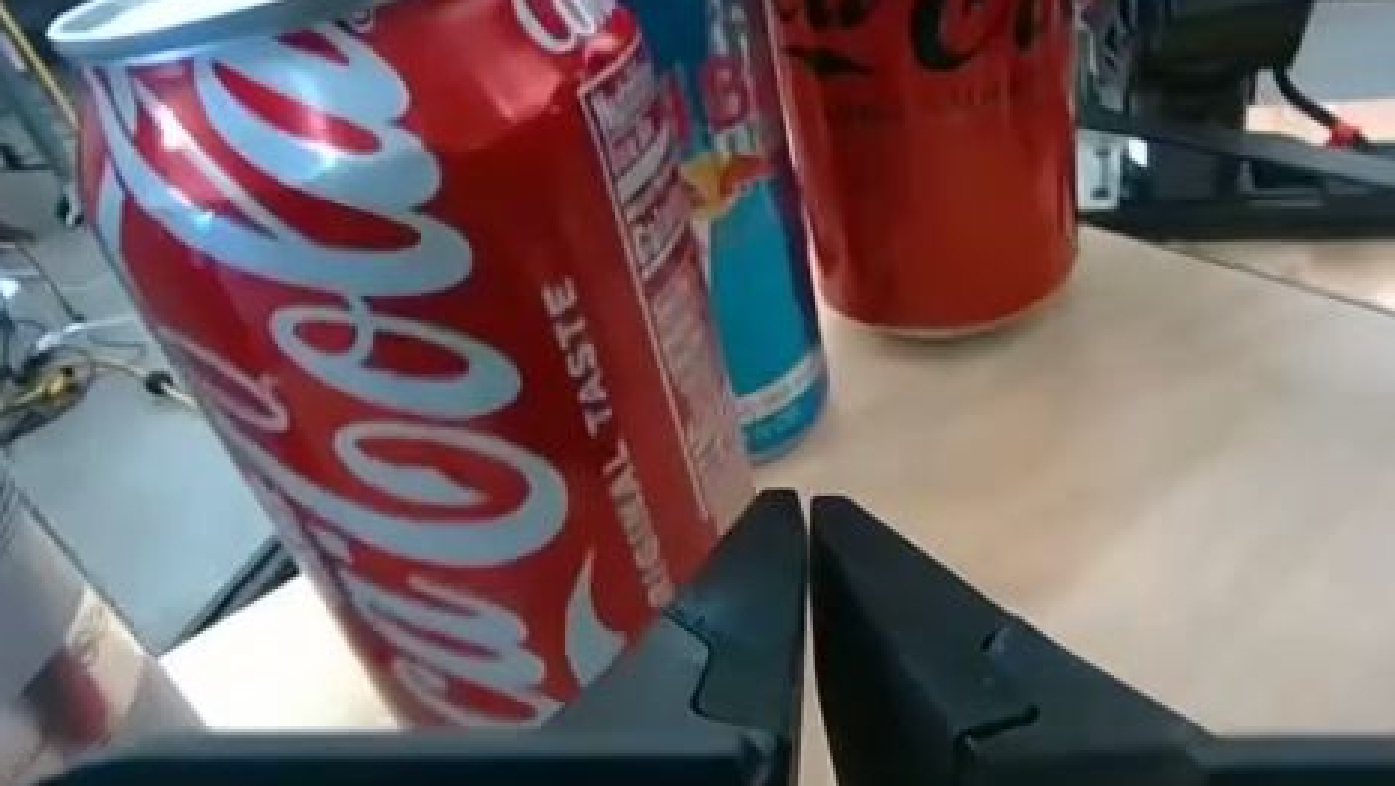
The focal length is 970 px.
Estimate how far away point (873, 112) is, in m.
0.20
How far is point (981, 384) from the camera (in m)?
0.22
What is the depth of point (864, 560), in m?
0.09
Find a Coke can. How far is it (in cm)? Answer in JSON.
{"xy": [425, 309], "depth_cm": 10.6}
